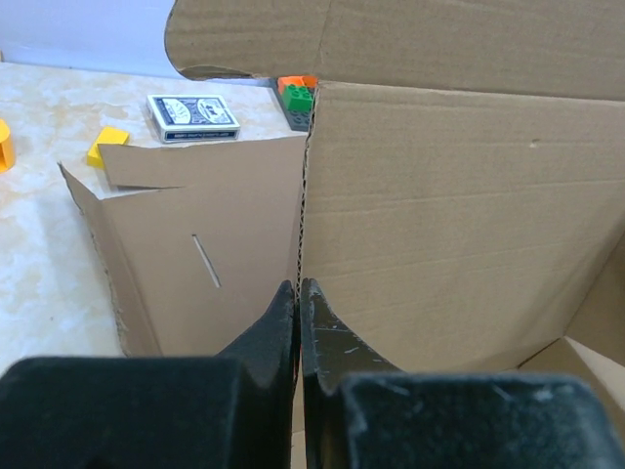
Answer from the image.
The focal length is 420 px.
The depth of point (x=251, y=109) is 55.2 centimeters.
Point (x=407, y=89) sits 15.7 centimeters from the camera.
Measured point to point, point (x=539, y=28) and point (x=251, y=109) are 43.4 centimeters apart.
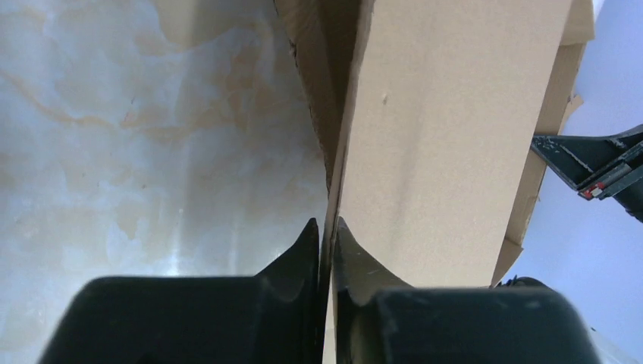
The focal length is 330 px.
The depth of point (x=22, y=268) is 13.3 centimeters.
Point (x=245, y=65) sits 16.8 centimeters from the camera.
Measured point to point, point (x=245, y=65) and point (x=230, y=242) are 10.6 centimeters apart.
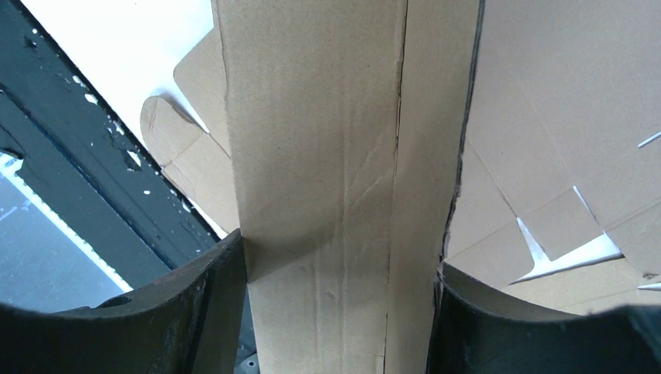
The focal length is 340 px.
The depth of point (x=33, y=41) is 28.1 centimeters.
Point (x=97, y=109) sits 30.1 centimeters from the camera.
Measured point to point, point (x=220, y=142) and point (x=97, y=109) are 11.5 centimeters apart.
